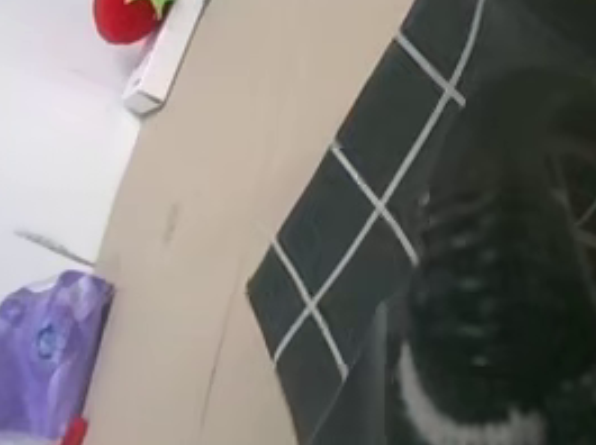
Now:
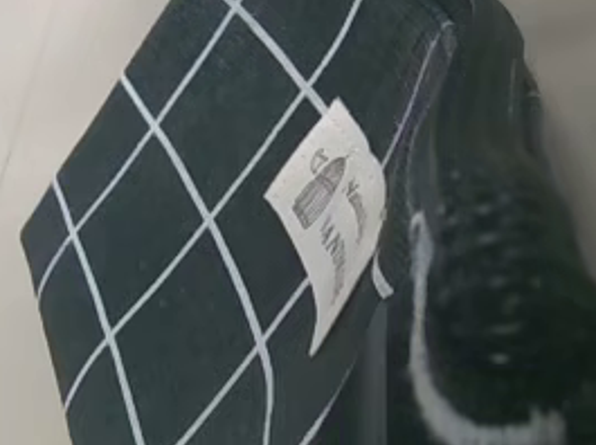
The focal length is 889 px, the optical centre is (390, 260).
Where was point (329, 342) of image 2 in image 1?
hidden
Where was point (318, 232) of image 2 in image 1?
hidden
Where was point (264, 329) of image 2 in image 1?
hidden
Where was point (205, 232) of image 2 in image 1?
hidden
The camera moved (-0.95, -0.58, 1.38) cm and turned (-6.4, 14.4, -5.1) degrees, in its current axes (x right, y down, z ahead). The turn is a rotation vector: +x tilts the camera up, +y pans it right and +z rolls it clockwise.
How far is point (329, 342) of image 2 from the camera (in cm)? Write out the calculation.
In image 1: hidden, so can't triangulate
Depth by eye ≈ 14.3 cm
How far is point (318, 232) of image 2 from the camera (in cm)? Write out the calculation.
In image 1: hidden, so can't triangulate
Depth by eye ≈ 15.6 cm
